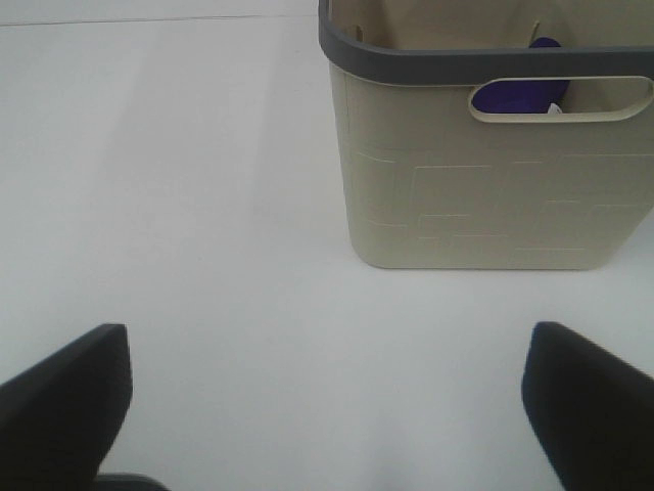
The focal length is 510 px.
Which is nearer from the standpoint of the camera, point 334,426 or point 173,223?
point 334,426

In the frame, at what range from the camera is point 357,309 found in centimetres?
40.7

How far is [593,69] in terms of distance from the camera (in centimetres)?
25.3

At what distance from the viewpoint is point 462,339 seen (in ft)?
1.274

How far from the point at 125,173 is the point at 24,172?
102 millimetres

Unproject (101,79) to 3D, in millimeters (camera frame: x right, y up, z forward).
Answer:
(-267, 176, 612)

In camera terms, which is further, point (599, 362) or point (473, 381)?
point (473, 381)

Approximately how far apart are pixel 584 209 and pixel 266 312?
0.244m

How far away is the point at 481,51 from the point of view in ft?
0.823

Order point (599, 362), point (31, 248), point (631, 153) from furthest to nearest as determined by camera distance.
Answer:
1. point (31, 248)
2. point (631, 153)
3. point (599, 362)

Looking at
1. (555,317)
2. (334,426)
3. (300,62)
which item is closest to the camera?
(334,426)

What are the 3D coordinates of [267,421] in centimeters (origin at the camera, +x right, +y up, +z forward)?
(-4.1, -13.3, 35.3)

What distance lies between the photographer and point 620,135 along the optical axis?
0.292 m

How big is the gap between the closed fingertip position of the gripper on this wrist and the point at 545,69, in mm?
202

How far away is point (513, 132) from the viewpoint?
0.291 meters

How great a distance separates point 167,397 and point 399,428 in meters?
0.164

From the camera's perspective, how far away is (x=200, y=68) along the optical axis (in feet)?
2.040

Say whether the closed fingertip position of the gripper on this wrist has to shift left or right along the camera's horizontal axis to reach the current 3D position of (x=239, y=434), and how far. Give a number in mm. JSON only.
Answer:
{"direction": "left", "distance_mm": 60}

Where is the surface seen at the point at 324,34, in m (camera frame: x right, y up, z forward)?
(-0.001, 0.102, 0.270)

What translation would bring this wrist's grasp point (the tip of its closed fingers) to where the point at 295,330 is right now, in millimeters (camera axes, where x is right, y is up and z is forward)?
(-25, -49, 276)

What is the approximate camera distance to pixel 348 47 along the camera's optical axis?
0.258 m

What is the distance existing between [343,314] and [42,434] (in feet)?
1.073

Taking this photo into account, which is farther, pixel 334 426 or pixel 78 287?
pixel 78 287

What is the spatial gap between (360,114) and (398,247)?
13.6 cm

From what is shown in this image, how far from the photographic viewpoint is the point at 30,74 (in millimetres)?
622

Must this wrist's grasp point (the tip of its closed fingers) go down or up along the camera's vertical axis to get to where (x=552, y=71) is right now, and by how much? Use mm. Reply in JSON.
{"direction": "up", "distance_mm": 108}

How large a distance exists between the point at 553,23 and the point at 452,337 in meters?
0.375
